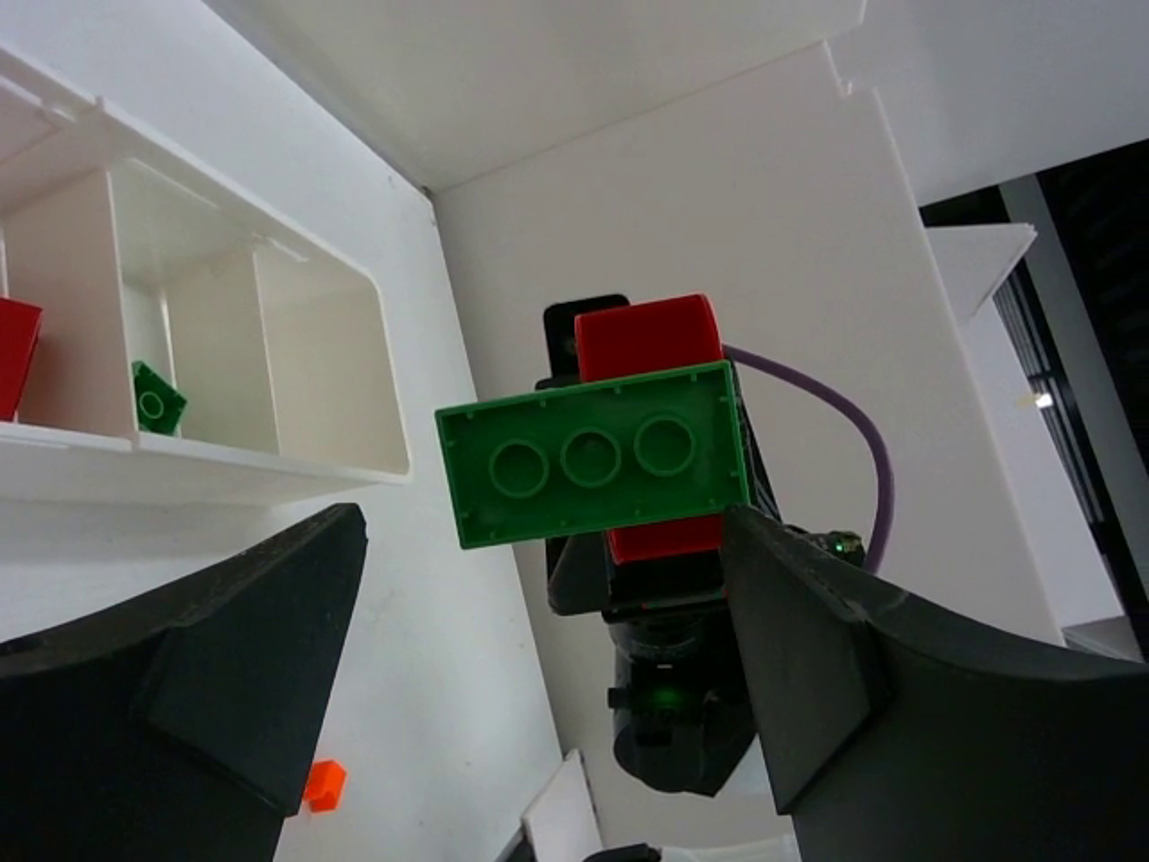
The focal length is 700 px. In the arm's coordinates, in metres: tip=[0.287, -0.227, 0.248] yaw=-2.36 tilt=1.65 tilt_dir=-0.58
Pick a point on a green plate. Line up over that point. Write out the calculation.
Green plate: pixel (593, 455)
Spot straight below the gripper: (488, 536)
Gap right in the picture ≈ -0.004 m
Gap up in the picture ≈ 0.011 m
Picture right, in the arm's axes = (cos(yaw), sin(yaw)) = (cos(-2.36), sin(-2.36)) = (-0.710, -0.704)
Picture up, in the arm's axes = (-sin(yaw), cos(yaw)) = (0.704, -0.710)
Move = gap right × picture right + gap up × picture up = -0.004 × (-0.710, -0.704) + 0.011 × (0.704, -0.710) = (0.011, -0.005) m
Target = tip + move = (0.287, -0.227) + (0.011, -0.005) = (0.298, -0.232) m
Length of the move = √(0.011² + (-0.005)²) = 0.012 m
Lined up before the move (within 0.02 m)? 0.012 < 0.02, so yes
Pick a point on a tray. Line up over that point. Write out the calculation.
Tray: pixel (325, 343)
Spot straight below the gripper: (488, 536)
Gap right in the picture ≈ 0.053 m, ignoring height (the point only appears left of the landing spot because of the viewpoint)
Gap up in the picture ≈ 0.281 m
Picture right, in the arm's axes = (cos(yaw), sin(yaw)) = (cos(-2.36), sin(-2.36)) = (-0.710, -0.704)
Picture up, in the arm's axes = (-sin(yaw), cos(yaw)) = (0.704, -0.710)
Move = gap right × picture right + gap up × picture up = 0.053 × (-0.710, -0.704) + 0.281 × (0.704, -0.710) = (0.160, -0.237) m
Target = tip + move = (0.287, -0.227) + (0.160, -0.237) = (0.447, -0.464) m
Length of the move = √(0.160² + (-0.237)²) = 0.286 m
Lined up before the move (within 0.02 m)? 0.286 ≥ 0.02, so no
